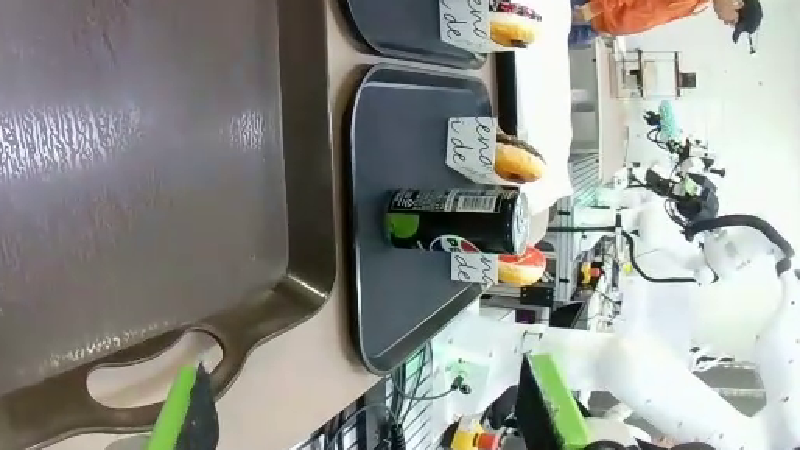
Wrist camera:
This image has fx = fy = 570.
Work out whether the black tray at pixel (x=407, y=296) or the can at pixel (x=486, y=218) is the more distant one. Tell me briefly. The black tray sits farther back.
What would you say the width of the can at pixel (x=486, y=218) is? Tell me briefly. About 5 centimeters, judging by the image.
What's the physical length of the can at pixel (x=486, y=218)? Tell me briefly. I'd guess 12 centimeters.
